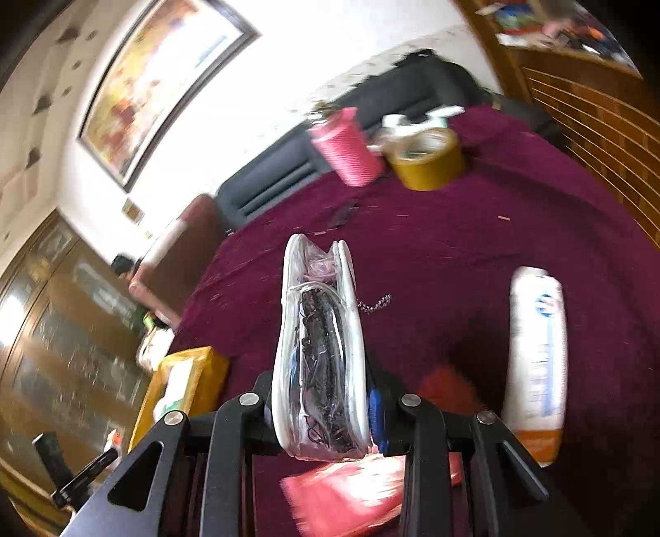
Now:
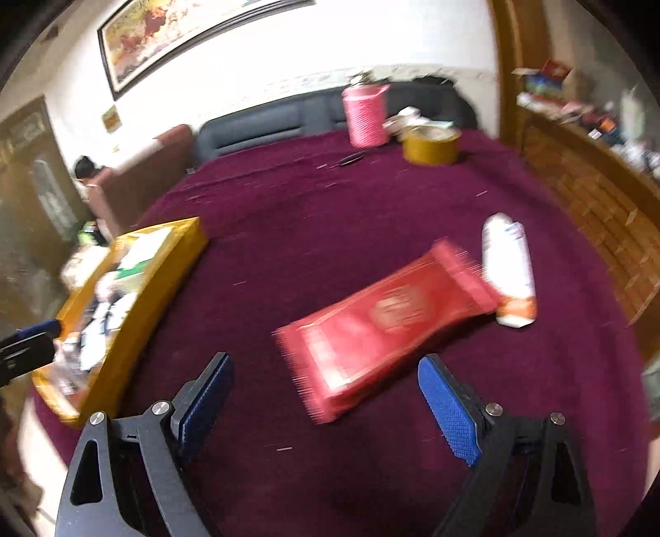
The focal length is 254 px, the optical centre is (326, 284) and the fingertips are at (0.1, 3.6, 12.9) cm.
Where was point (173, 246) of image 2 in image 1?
[196, 384]
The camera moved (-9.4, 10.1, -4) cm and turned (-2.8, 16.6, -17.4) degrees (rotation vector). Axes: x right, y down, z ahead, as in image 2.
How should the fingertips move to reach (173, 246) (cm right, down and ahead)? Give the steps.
In image 1: (196, 384)
Lens distortion: too large to triangulate
Depth: about 27.8 cm
Right of the camera: about -19.5 cm
Down from the camera: about -4.9 cm
From the fingertips = (right, down, depth) - fingertips = (-19.5, -4.9, 27.8) - (0.1, 3.6, 12.9) = (-19.6, -8.5, 14.9) cm
Between the fingers? no
